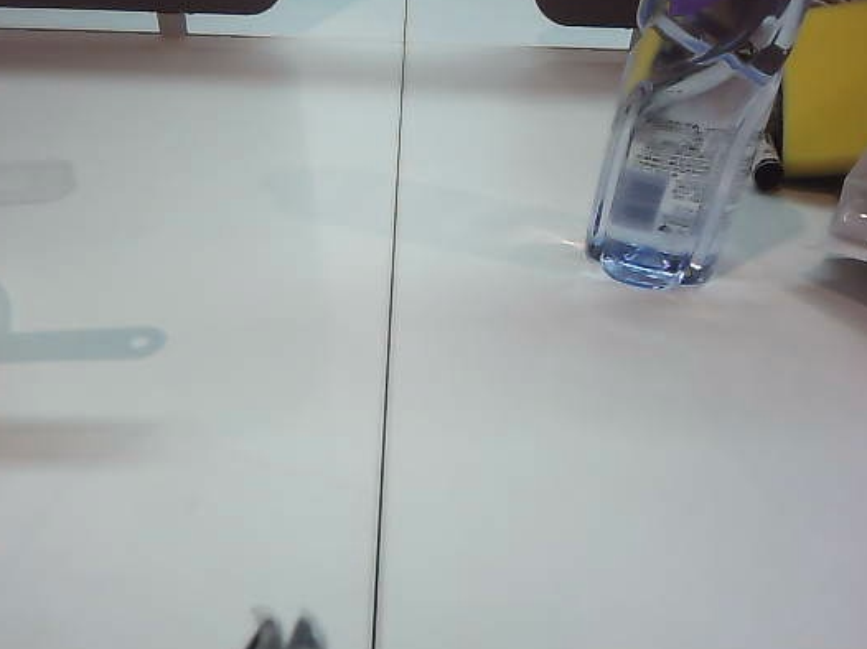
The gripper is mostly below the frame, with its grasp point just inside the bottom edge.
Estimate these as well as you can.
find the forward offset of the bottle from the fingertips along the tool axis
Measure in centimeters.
26.4 centimeters.

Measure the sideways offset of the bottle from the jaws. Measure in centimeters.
Right 14.3 centimeters.

